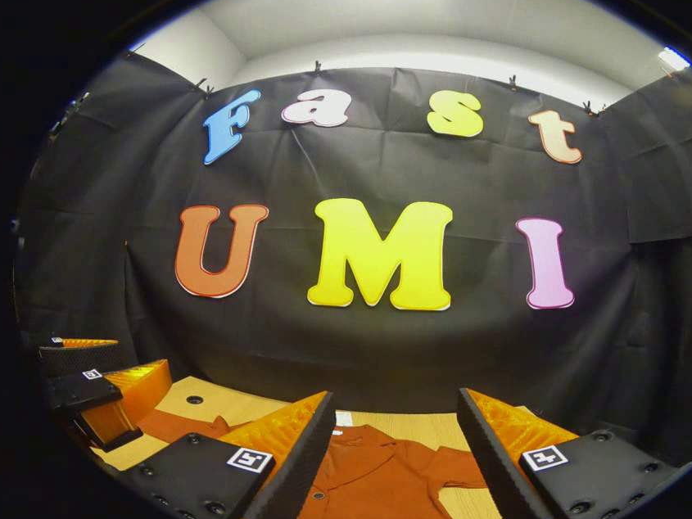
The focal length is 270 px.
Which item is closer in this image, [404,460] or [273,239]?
[404,460]

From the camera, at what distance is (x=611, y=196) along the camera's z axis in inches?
22.95

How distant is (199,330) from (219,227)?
1.111 ft

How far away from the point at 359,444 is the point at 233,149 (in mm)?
1010

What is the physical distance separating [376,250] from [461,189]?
0.324m

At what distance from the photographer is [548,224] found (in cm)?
62.8

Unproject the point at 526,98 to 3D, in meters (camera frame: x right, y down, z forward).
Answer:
(0.682, -0.797, 0.703)

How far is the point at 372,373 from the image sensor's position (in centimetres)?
63.2

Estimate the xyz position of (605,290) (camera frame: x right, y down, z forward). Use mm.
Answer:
(854, 99, 554)

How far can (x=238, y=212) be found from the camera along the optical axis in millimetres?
715

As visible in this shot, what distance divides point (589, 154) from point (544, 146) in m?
0.238

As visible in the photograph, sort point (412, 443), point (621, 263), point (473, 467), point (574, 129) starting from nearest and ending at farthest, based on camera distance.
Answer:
point (473, 467), point (412, 443), point (621, 263), point (574, 129)

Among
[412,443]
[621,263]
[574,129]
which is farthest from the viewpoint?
[574,129]

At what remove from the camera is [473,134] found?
0.712m

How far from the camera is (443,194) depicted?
0.688 metres

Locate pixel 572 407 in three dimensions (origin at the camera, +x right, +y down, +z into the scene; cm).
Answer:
(77.5, 59.7, 52.4)

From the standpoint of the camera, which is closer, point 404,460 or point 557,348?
point 404,460

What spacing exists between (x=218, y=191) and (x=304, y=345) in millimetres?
575

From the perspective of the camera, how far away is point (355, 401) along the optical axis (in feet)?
2.080

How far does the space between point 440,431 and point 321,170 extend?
87.1 cm

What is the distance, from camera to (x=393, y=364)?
24.64 inches

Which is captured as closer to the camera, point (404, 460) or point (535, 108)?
point (404, 460)

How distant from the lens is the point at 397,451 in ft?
1.327
